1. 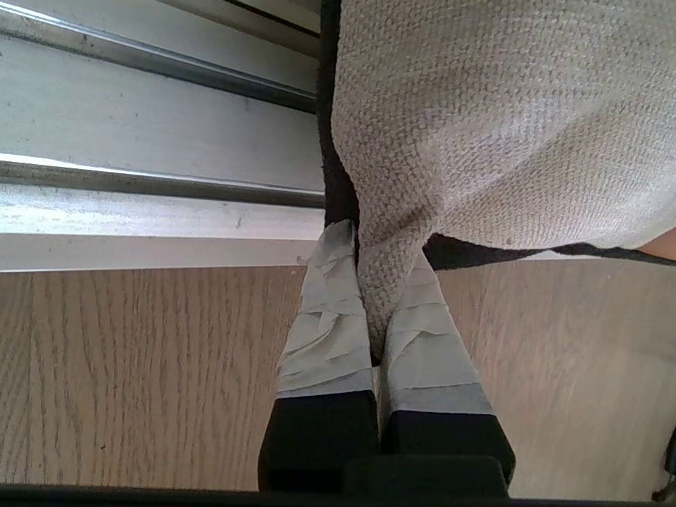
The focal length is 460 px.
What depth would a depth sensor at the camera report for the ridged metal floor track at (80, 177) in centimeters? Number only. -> 15.9
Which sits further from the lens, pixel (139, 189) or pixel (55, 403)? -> pixel (55, 403)
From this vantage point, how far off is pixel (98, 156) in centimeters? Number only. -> 16.1
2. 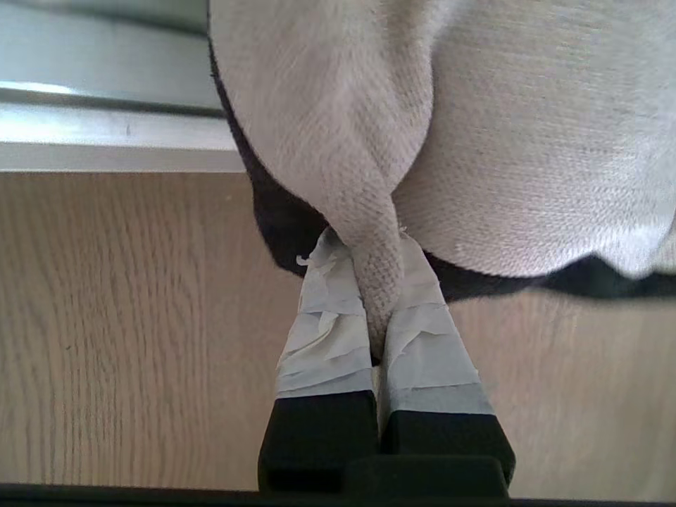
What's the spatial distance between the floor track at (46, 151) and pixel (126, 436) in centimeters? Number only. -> 22.1
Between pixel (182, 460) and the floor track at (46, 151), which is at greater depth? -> pixel (182, 460)
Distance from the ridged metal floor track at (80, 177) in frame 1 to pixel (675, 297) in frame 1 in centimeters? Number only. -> 141.8
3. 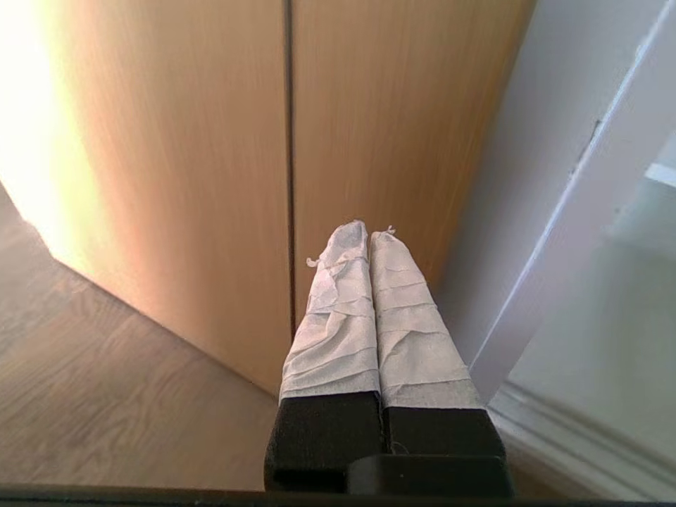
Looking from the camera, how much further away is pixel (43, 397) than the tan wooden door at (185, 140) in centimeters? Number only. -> 32.1
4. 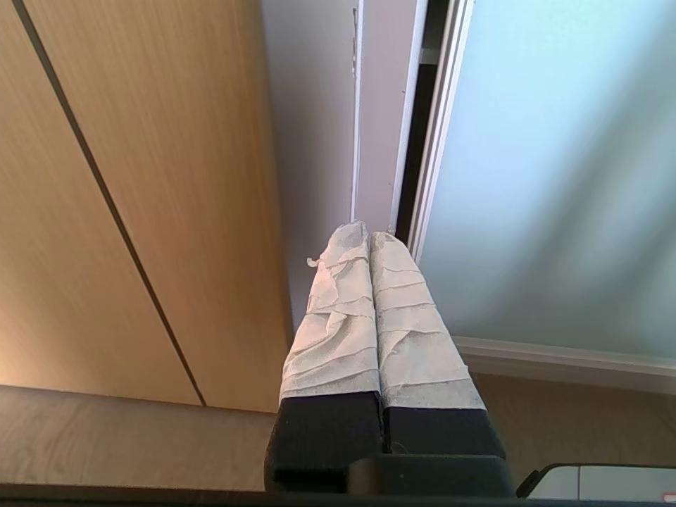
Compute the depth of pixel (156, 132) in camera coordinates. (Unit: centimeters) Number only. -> 37.0
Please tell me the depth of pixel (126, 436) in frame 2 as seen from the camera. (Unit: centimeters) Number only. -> 33.5
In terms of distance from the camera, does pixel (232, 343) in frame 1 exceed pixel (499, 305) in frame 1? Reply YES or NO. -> NO.
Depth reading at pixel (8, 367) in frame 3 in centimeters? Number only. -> 83.3
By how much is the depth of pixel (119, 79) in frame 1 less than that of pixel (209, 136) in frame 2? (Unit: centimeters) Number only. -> 11.3
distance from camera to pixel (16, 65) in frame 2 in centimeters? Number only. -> 20.7
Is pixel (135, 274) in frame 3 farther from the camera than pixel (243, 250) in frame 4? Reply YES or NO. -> YES.
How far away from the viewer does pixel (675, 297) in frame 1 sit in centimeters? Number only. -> 120.1
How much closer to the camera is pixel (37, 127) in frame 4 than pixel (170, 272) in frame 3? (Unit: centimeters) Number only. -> 33.2
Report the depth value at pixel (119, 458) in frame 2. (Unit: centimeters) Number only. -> 33.4
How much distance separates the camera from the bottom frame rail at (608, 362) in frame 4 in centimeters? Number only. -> 80.3
